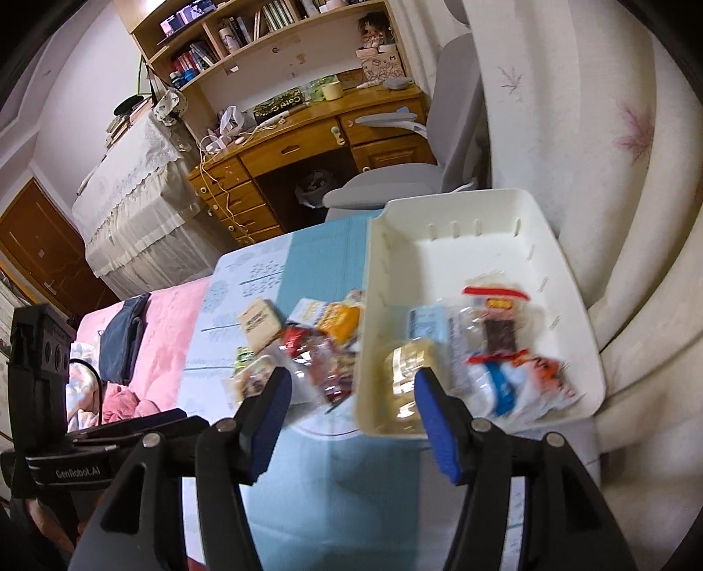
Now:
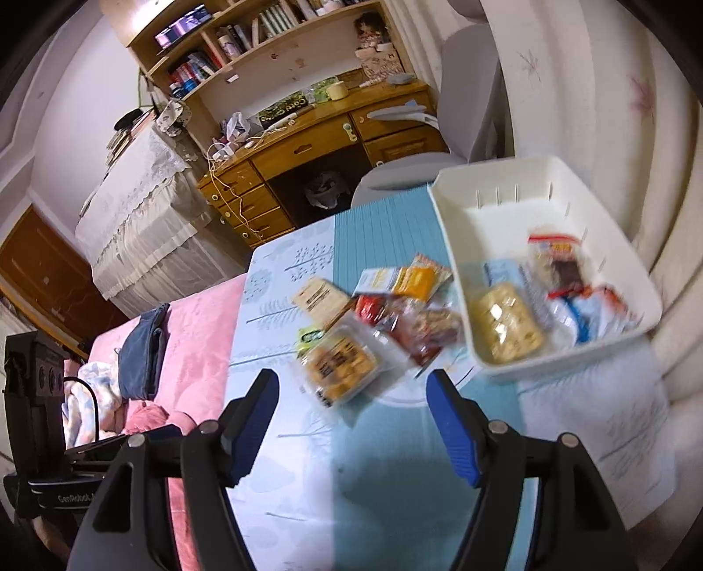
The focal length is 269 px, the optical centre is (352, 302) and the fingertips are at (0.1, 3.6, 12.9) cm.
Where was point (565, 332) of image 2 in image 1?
[482, 399]
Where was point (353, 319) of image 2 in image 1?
[278, 349]
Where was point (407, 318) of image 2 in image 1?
[321, 357]
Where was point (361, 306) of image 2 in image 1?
[288, 337]
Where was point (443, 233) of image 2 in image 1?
[367, 276]
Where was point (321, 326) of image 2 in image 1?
[253, 349]
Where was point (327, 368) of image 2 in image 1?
[248, 393]
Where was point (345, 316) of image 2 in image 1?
[272, 344]
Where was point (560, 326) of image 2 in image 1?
[478, 391]
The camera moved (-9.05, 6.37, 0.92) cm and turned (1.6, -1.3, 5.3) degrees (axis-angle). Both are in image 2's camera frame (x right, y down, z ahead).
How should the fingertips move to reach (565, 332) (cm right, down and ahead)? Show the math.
Same point in image 1: (482, 399)
Lens distortion: too large to triangulate
Estimated depth ≈ 23.8 cm
Right of the camera ≈ 24.7 cm
Down from the camera ≈ 3.4 cm
Offset = (right, down, depth) - fingertips = (24.7, 3.4, 23.8) - (0.1, 3.6, 12.9) = (24.6, -0.2, 10.9) cm
If I closed now, would that point be between the fingertips? no
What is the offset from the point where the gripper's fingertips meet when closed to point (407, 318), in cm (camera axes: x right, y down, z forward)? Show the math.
Same point in image 1: (321, 357)
Lens distortion: small
Without the rotation = (321, 357) rotated by (-1.6, 1.3, -5.3) degrees = (333, 367)
Shift in x = 333 - 407 = -74 px
Pixels from centre = 333 - 352 = -19 px
Depth = (focal length · move right - pixels from centre · move ahead) / shift = (269 · (-9.05) - (-19) · 0.92) / (-74) = (-2434.45 - (-17.48)) / (-74) = -2416.97 / (-74) = 32.7 cm
Right of the camera = (x - centre x) · depth / focal length = (407 - 352) · 32.7 / 269 = 6.7 cm
Down from the camera = (y - centre y) · depth / focal length = (318 - 302) · 32.7 / 269 = 1.9 cm
Offset = (right, down, depth) - fingertips = (6.7, 1.9, 32.7) - (0.1, 3.6, 12.9) = (6.6, -1.7, 19.8) cm
If I closed now, would that point be between the fingertips? no
